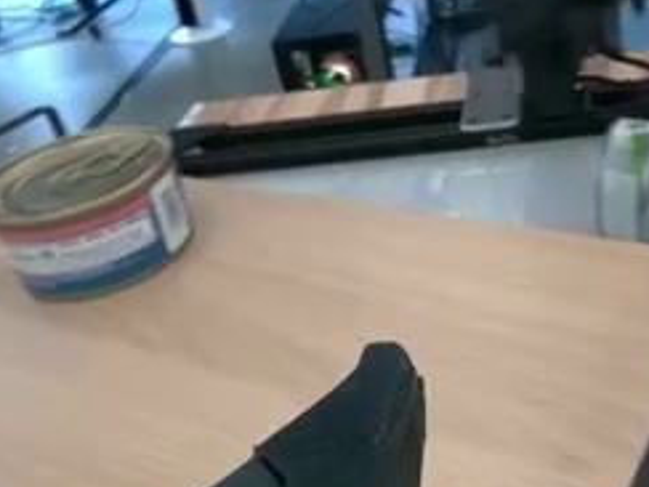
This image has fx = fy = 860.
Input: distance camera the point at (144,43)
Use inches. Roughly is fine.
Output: 147in.
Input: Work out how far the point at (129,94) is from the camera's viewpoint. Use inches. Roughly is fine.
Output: 129in.
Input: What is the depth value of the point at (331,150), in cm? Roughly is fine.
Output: 79cm.
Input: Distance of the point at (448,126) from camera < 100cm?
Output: Yes.
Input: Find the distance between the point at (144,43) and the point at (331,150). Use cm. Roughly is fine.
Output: 312cm.
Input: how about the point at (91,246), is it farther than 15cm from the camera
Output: Yes.
